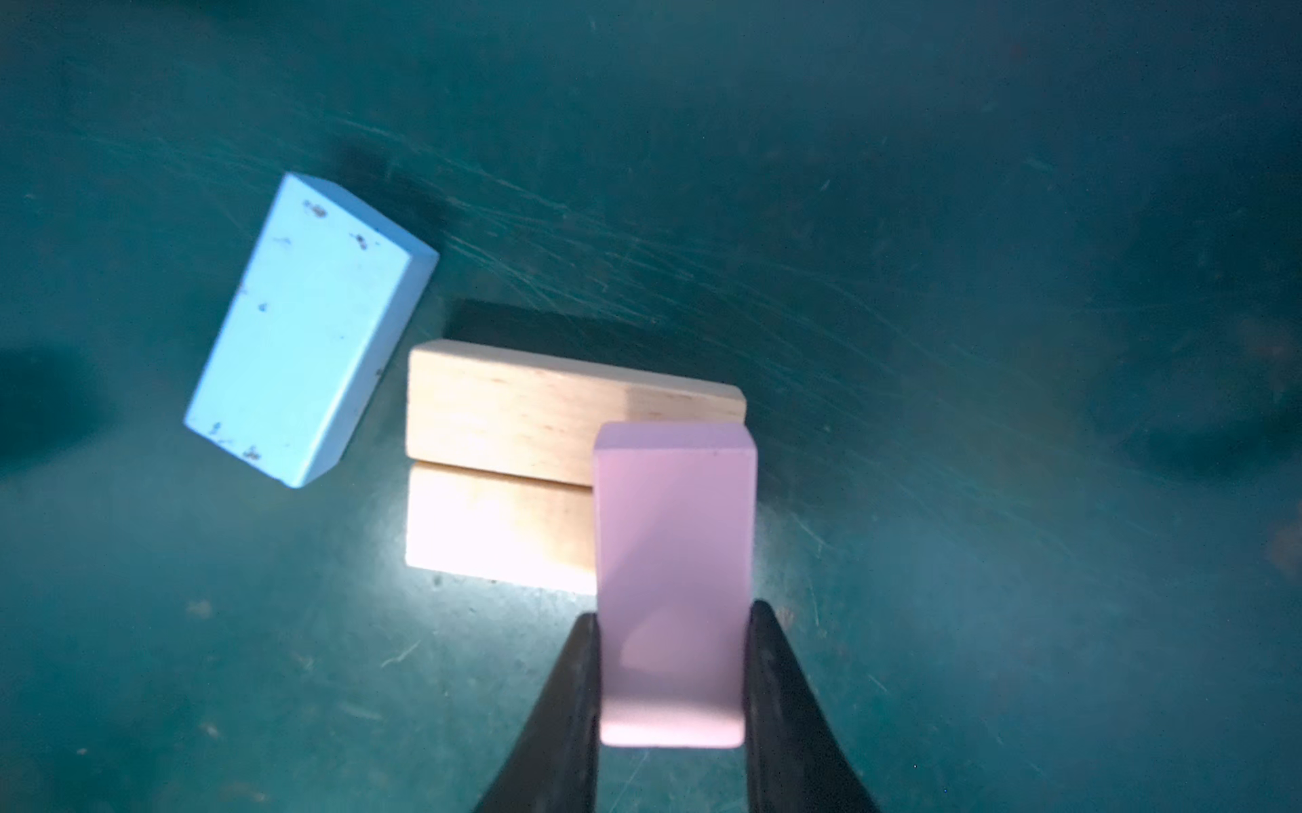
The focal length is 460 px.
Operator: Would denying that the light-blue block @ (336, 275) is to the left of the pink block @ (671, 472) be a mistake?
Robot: yes
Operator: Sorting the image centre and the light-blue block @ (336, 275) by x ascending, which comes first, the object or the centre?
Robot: the object
